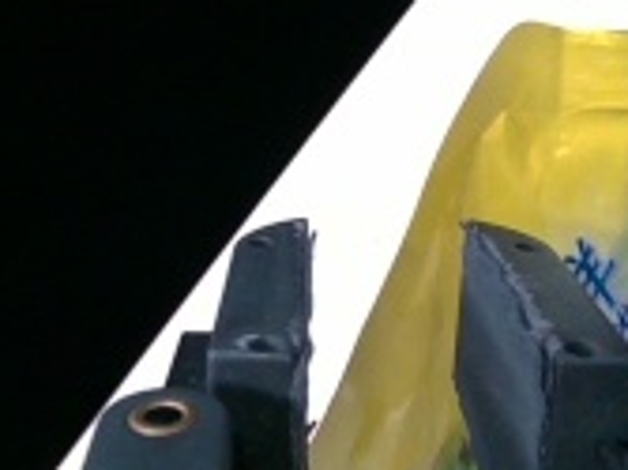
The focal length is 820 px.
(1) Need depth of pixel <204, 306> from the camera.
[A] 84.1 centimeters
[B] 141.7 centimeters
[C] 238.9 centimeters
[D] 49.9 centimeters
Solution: D
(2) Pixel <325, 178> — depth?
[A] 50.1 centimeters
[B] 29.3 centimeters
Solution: A
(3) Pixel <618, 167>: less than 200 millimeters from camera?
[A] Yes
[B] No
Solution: A
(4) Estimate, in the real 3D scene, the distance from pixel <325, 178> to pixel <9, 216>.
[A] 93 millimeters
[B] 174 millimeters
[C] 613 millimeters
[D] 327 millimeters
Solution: C
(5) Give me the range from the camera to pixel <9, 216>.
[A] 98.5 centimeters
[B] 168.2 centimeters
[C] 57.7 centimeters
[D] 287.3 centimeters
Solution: A
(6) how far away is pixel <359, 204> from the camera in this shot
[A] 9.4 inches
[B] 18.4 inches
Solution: B
